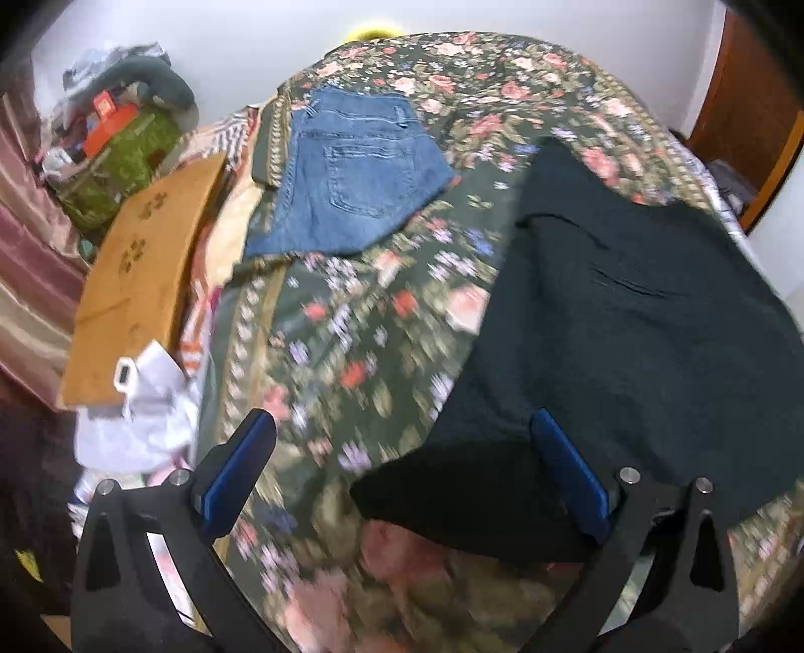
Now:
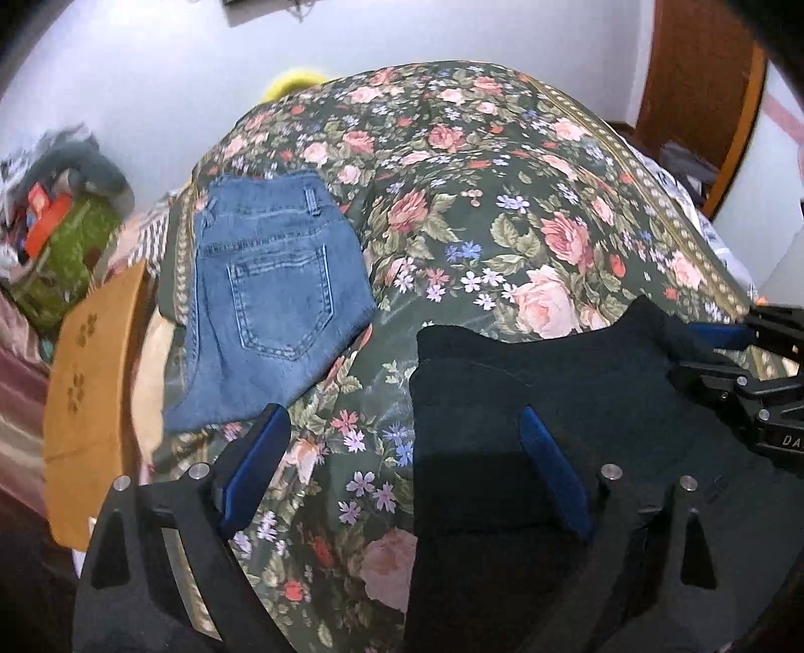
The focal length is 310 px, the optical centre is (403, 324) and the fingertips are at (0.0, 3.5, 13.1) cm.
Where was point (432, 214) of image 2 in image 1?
[507, 124]
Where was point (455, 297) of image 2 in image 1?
[520, 171]
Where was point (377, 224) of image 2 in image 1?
[459, 134]
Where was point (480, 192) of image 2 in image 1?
[541, 121]
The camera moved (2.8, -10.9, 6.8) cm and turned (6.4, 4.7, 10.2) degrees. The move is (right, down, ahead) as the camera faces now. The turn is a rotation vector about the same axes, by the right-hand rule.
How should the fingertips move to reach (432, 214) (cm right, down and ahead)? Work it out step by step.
Match in image 1: (507, 124)
Lens distortion: too large to triangulate
Depth by eye ≈ 22.5 cm
Right of the camera ≈ 2.2 cm
Down from the camera ≈ -8.4 cm
Offset = (right, down, depth) - fingertips = (2.2, -8.4, 22.5) - (0.0, 3.5, 13.1) = (2.2, -11.9, 9.4) cm
Is that point where the fingertips would close? no
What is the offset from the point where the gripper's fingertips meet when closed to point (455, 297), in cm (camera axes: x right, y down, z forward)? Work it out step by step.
Match in image 1: (520, 171)
Lens distortion: too large to triangulate
Depth by eye ≈ 19.9 cm
Right of the camera = (x - centre x) · depth / focal length = (455 - 403) · 19.9 / 310 = 3.3 cm
Down from the camera = (y - centre y) · depth / focal length = (297 - 324) · 19.9 / 310 = -1.7 cm
Offset = (right, down, depth) - fingertips = (3.3, -1.7, 19.9) - (0.0, 3.5, 13.1) = (3.3, -5.2, 6.8) cm
Is that point where the fingertips would close? no
